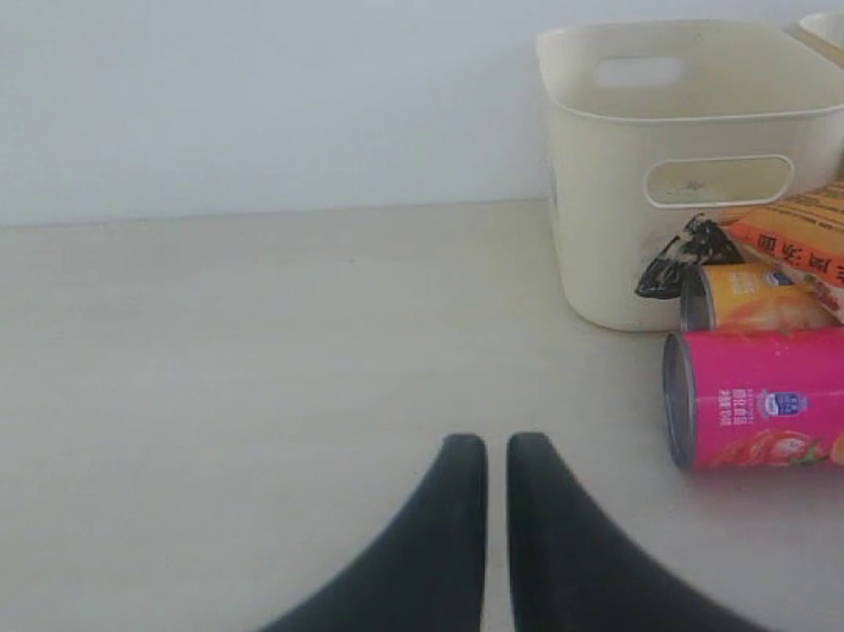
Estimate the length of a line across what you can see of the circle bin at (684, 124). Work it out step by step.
Actual size ≈ 16.2 cm
Opposite edges: (552, 184), (841, 159)
Size in pixels = √((841 − 552)² + (184 − 159)²) = 290 px
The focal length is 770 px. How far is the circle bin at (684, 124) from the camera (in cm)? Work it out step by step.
Distance = focal length × actual size / size in pixels = 770 × 16.2 / 290 = 43.0 cm
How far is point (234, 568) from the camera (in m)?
0.343
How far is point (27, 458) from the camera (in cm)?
41.0
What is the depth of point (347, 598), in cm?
7.1
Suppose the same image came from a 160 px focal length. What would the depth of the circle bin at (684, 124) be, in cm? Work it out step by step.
Distance = focal length × actual size / size in pixels = 160 × 16.2 / 290 = 8.9 cm
